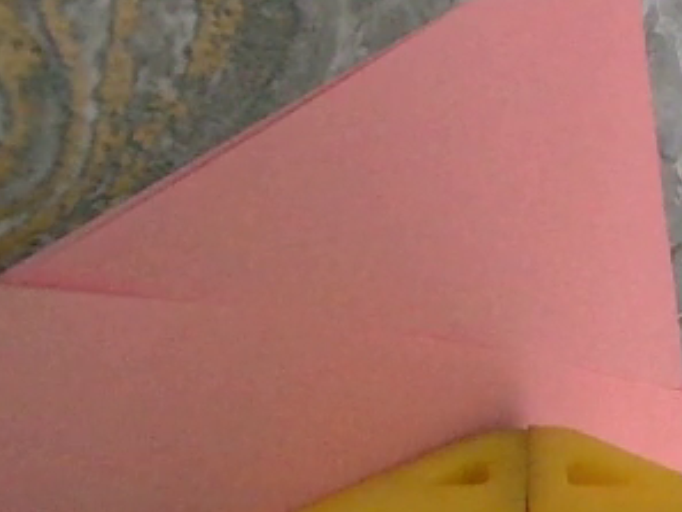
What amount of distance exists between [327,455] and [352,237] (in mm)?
18

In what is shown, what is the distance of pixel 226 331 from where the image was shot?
65 millimetres

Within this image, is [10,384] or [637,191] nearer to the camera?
[10,384]

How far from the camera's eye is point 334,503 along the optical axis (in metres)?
0.078

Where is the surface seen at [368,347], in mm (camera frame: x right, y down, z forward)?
(2, 7, 75)

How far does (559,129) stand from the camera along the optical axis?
8.4 cm

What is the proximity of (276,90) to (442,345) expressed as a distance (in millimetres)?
31

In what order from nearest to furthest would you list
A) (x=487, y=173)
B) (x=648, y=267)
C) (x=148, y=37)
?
1. (x=148, y=37)
2. (x=487, y=173)
3. (x=648, y=267)

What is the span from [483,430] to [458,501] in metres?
0.015

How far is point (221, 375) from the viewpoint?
66mm

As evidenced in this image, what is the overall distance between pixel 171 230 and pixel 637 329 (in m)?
0.068

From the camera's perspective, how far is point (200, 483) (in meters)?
0.068

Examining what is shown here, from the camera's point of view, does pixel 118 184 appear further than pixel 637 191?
No

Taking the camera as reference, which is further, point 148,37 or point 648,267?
point 648,267

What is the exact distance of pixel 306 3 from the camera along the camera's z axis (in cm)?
6.0

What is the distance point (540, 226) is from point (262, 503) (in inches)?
1.40

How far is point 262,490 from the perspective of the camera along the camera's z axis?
0.237ft

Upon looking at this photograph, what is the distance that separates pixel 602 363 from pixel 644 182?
0.022 meters

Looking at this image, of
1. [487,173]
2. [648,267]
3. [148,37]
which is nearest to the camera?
[148,37]

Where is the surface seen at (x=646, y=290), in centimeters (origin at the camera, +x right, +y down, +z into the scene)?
(3.7, 0.4, 10.6)

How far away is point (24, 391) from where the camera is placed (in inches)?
2.23

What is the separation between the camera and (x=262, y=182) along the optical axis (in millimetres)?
63

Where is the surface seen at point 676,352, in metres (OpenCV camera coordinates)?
(0.045, 0.013, 0.119)
